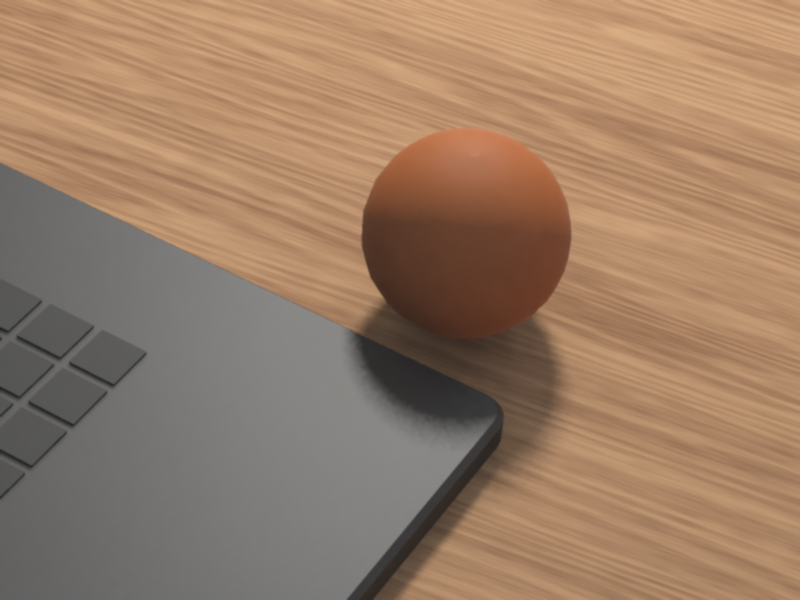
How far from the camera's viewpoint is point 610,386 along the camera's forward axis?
0.723 m

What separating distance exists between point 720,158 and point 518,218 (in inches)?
5.21

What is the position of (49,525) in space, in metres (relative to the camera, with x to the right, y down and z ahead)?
(-0.095, 0.061, 0.656)

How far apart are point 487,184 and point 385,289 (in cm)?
4.5

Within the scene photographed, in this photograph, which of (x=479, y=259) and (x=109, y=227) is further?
(x=109, y=227)

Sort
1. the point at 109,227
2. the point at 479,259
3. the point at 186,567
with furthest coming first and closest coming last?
the point at 109,227
the point at 479,259
the point at 186,567

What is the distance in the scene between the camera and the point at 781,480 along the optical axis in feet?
2.296

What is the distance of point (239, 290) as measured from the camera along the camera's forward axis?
0.726 metres

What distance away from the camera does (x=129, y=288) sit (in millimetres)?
724

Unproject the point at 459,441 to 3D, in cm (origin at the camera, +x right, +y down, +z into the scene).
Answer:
(1.7, 4.0, 68.7)

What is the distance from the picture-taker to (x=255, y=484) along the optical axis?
0.671 meters

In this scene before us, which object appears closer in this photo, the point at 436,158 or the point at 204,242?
the point at 436,158

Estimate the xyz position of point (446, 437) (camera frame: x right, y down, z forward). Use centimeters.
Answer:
(1.3, 3.9, 68.8)

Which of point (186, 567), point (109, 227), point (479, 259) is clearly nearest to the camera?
point (186, 567)

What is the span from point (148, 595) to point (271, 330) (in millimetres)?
105

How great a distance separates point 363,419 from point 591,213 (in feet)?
0.424

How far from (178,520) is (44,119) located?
190 mm

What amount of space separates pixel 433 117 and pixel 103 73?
0.112 meters

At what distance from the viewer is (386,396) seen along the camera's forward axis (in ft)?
2.291

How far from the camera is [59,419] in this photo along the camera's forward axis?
2.245ft

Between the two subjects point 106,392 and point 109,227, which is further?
point 109,227

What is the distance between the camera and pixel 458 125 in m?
0.807

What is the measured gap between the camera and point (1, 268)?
0.727 m
